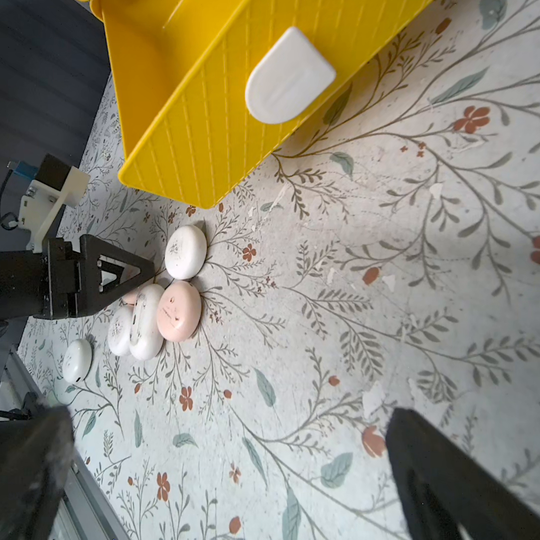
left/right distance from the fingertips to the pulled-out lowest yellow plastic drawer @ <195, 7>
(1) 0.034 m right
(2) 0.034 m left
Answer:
2
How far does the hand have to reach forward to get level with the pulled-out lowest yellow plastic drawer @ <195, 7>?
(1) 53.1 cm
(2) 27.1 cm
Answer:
2
